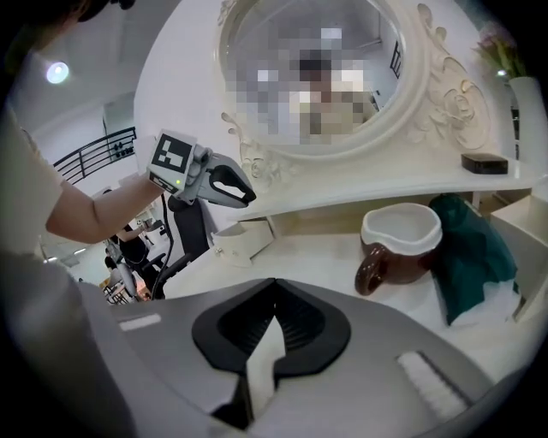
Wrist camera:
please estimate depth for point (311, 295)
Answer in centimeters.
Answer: Point (311, 295) sits 7.6 cm from the camera.
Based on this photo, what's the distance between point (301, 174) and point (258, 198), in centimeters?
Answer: Point (258, 198) lies at a distance from point (301, 174) of about 18.5 cm.
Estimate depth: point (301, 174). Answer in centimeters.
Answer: Measured from the camera, point (301, 174) is 32.1 cm away.
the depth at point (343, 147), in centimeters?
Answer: The z-distance from the camera to point (343, 147) is 22.6 cm.
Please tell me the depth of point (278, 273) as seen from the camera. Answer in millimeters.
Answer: The camera is separated from point (278, 273) by 220 mm.
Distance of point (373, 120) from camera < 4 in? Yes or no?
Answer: No.
